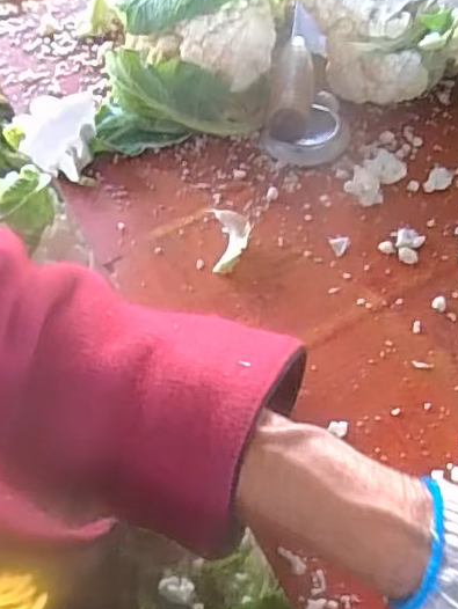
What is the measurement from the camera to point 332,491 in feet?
0.792

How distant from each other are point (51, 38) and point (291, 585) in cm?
48.1

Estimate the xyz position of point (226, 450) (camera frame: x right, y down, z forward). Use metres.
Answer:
(-0.001, 0.056, 0.260)

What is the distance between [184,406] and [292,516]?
2.32 inches

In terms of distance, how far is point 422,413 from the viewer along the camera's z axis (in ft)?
1.152

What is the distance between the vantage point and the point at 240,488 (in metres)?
0.263

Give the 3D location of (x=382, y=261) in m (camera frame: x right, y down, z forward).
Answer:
(0.095, -0.027, 0.410)

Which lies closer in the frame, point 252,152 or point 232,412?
point 232,412

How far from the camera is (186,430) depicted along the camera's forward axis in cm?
26.7

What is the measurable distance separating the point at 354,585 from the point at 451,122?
327 mm

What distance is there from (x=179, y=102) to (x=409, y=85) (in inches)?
6.29

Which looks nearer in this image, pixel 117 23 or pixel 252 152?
pixel 252 152

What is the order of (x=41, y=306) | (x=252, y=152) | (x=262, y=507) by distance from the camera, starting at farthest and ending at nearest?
(x=252, y=152)
(x=41, y=306)
(x=262, y=507)

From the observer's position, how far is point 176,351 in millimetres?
284

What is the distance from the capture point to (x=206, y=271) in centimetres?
41.9

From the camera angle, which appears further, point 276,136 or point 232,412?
point 276,136

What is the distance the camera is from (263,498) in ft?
0.850

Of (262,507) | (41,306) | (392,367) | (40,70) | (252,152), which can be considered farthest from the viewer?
(40,70)

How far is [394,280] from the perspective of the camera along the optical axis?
40.1cm

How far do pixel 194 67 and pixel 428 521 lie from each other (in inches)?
13.20

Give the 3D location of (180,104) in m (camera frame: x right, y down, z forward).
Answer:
(-0.034, -0.140, 0.471)

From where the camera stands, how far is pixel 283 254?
0.421 meters

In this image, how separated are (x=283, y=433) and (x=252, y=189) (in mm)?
233
